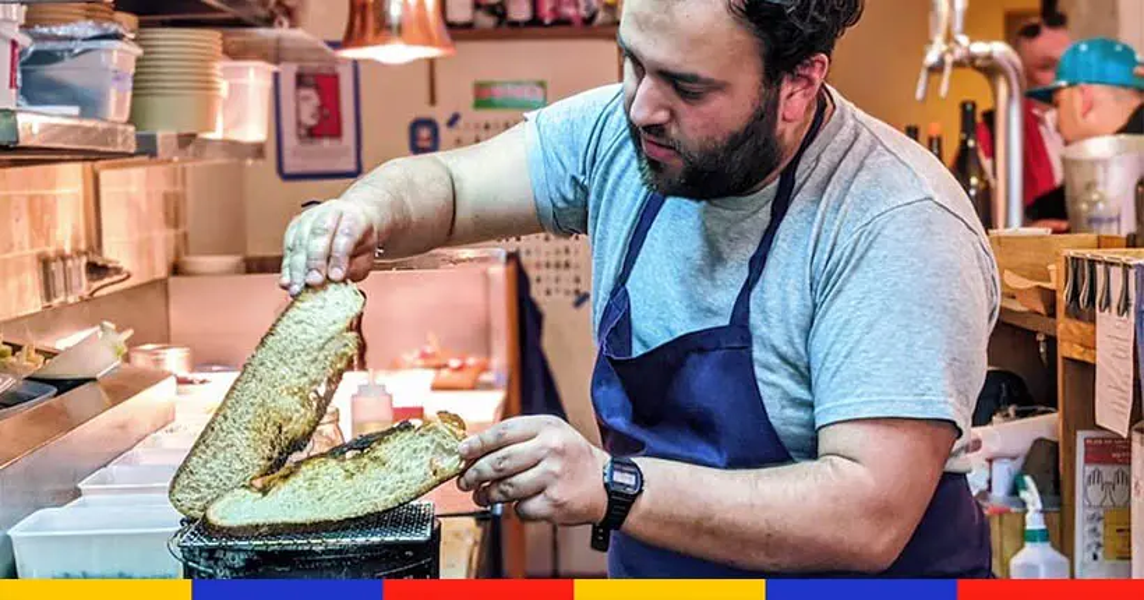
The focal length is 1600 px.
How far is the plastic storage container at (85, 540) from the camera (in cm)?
194.0
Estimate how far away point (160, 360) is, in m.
2.83
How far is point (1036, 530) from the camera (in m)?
2.77
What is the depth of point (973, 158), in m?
4.56
